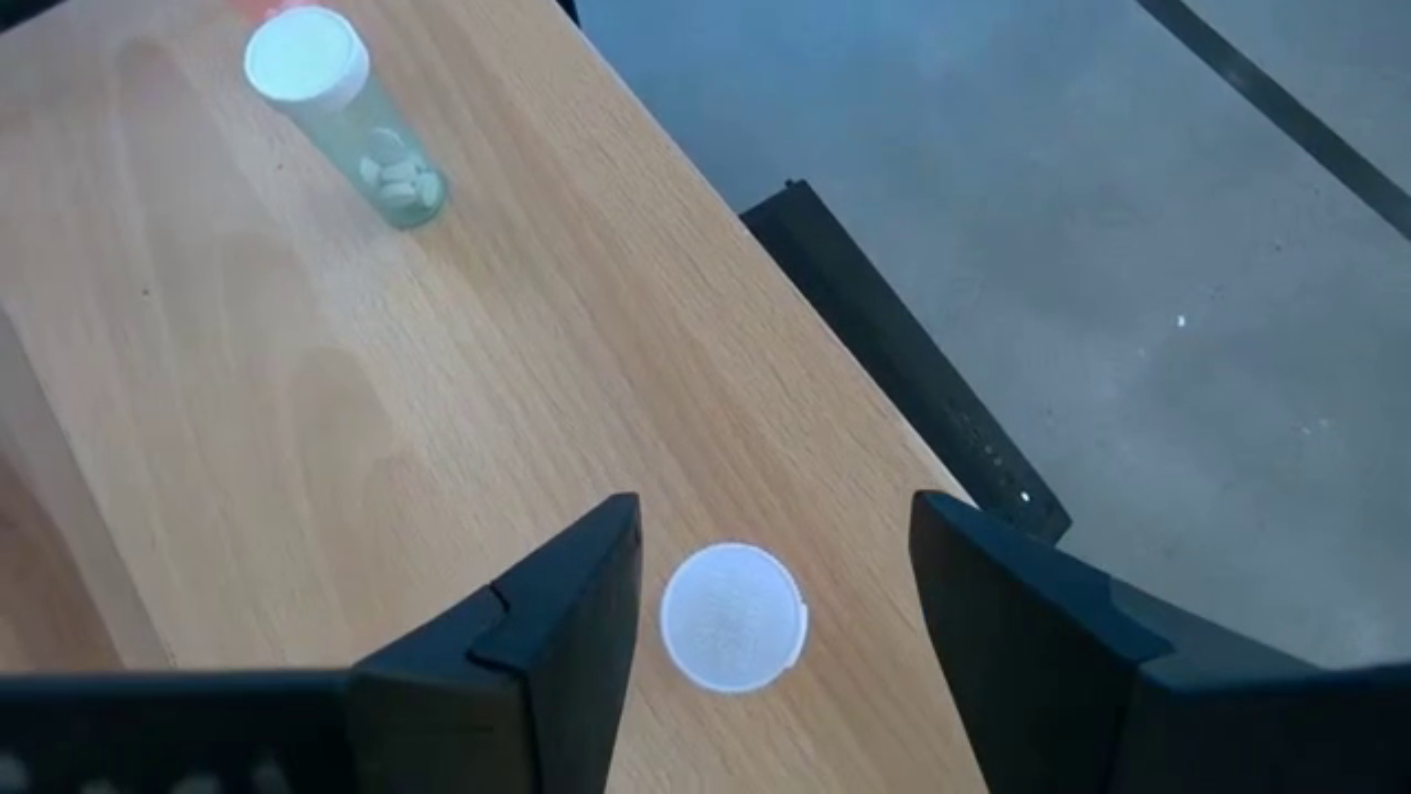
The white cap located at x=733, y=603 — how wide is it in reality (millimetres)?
26 millimetres

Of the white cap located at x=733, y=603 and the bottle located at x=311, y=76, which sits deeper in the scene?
The bottle

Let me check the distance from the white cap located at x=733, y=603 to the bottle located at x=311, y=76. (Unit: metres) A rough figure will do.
0.15 metres

